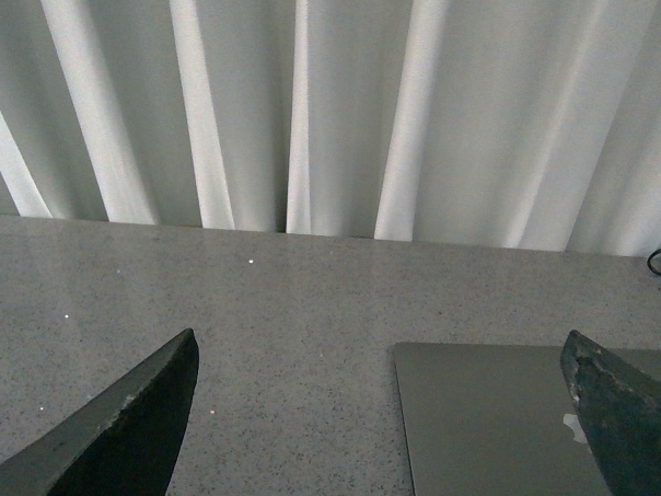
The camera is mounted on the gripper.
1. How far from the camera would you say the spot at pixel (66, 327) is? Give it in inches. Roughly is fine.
The depth is 18 inches.
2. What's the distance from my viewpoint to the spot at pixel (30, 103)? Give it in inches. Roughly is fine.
I'd estimate 23 inches.
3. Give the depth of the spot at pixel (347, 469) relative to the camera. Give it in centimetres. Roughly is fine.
It's roughly 34 centimetres from the lens.
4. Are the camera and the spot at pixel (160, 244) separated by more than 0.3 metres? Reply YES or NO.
YES
